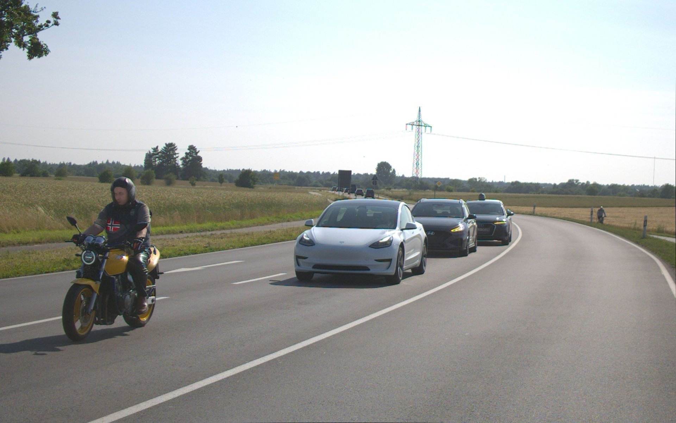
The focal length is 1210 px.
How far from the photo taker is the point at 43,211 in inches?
1661

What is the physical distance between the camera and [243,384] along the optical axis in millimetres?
9534

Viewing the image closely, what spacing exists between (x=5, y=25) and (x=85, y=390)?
23332mm

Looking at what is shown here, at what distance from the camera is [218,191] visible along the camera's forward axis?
68.4 m

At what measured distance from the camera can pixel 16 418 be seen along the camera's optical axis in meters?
7.93

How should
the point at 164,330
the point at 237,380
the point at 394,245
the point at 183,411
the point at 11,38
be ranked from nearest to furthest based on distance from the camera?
the point at 183,411, the point at 237,380, the point at 164,330, the point at 394,245, the point at 11,38

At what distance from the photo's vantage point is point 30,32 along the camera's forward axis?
115ft

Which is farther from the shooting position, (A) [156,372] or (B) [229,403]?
(A) [156,372]

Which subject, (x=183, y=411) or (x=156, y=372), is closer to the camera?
(x=183, y=411)

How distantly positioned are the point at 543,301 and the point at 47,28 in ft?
72.5

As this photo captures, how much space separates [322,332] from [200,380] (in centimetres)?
360

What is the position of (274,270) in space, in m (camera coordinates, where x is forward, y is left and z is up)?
(23.39, 1.19, -1.22)

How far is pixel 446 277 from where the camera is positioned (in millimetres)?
22405

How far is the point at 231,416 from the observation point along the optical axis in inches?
323

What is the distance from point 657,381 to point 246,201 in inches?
2143

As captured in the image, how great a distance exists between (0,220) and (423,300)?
79.1 ft

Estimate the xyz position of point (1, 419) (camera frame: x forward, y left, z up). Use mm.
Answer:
(7960, 2208, -1388)

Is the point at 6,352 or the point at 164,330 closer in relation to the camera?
the point at 6,352

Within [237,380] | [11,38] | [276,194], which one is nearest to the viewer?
[237,380]

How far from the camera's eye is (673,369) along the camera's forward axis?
1117cm

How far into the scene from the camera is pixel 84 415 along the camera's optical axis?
8110 mm

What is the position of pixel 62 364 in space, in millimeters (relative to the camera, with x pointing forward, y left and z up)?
(10412, 2360, -1346)

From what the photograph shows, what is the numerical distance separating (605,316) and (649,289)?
17.6ft
